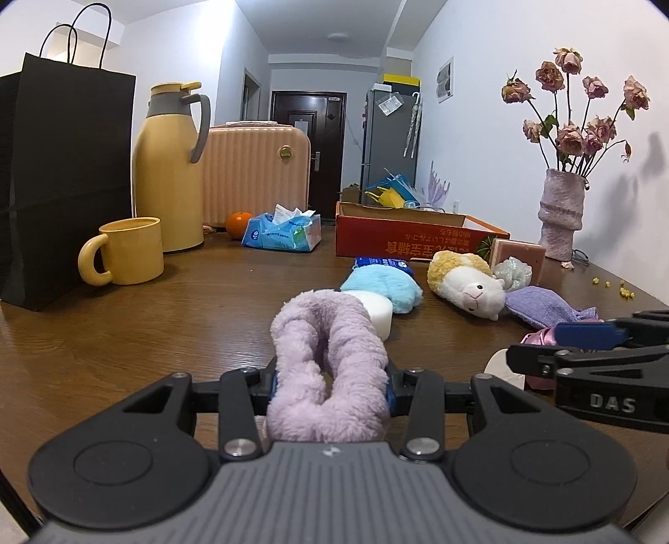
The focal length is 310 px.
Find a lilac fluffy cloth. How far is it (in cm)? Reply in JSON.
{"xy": [321, 329], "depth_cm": 14.5}
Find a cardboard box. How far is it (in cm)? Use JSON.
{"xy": [368, 231], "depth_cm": 51.6}
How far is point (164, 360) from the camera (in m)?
0.23
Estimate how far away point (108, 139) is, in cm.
35.1
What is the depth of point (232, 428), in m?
0.07
